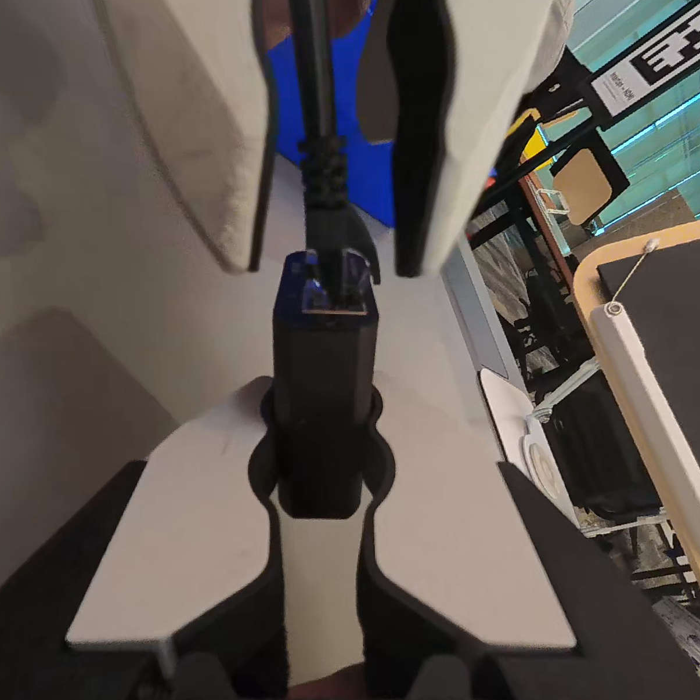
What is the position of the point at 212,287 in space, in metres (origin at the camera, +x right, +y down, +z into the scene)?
(-0.068, -0.027, 0.231)

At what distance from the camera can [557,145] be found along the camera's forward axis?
1.11 metres

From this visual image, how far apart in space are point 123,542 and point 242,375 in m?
0.15

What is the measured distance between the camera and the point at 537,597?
6.5cm

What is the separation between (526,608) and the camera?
0.06m

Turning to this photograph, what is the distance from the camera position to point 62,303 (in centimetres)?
16.2

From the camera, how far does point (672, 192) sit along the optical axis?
5417 millimetres

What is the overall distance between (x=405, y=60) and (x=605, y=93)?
117.1 cm

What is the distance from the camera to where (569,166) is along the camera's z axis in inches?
109.98

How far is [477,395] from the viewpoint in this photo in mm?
474

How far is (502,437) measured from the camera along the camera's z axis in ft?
1.52

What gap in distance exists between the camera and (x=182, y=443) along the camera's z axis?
0.309 ft

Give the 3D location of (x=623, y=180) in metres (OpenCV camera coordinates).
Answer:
(1.324, -0.787, 2.523)

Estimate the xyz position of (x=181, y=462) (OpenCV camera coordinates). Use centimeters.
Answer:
(-3.4, 2.3, 8.8)
